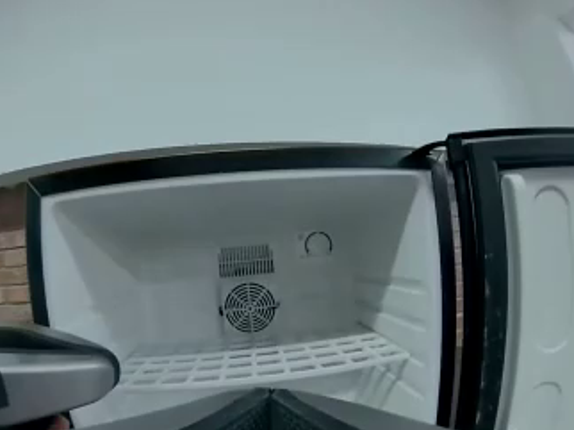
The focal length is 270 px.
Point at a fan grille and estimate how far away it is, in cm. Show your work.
Pixel: (250, 305)
Edge pixels: (231, 289), (267, 324)
Span in the image = √((267 - 231)² + (324 - 289)²) = 50 px
Physical span ≈ 8.2 cm
Distance from the camera = focal length × physical span / span in the image = 270 × 8.2 / 50 = 44.3 cm
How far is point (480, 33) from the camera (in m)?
0.81
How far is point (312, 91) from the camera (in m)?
0.68
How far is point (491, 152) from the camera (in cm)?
18.7
